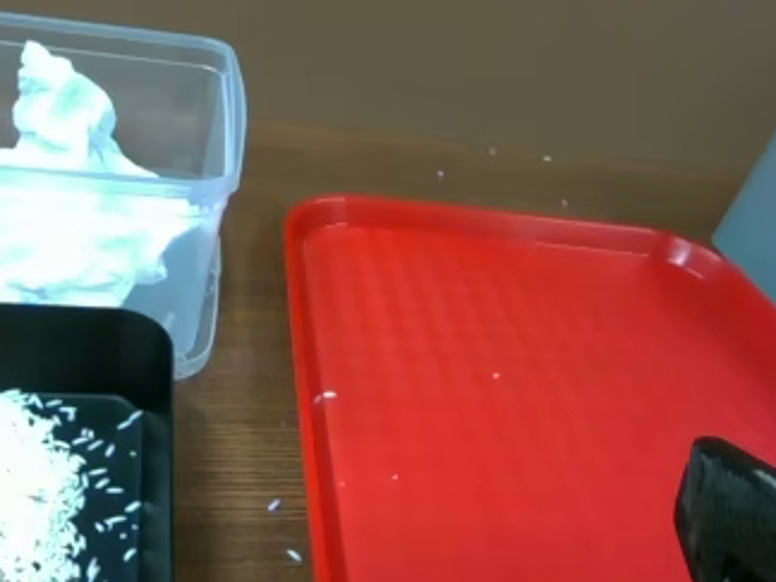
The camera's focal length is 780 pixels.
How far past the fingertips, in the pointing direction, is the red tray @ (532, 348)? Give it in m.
0.27 m
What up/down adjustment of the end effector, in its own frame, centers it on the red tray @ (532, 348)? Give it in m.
0.18 m down
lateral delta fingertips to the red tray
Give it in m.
0.12 m right
